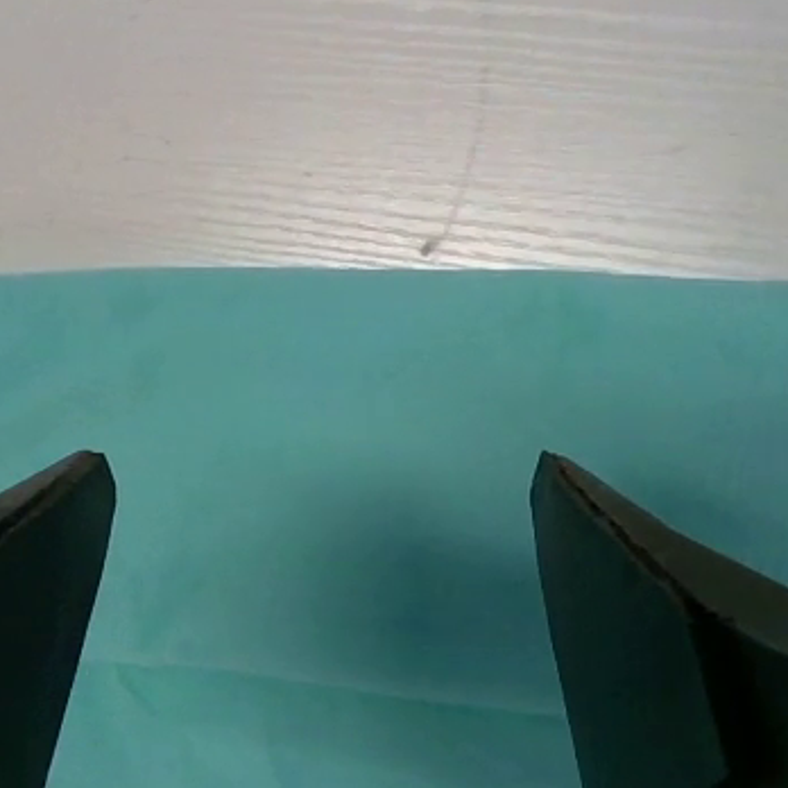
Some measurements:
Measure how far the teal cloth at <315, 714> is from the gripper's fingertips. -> 0.124 m
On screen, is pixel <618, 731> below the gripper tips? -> yes
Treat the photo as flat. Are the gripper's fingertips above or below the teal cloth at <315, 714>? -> above
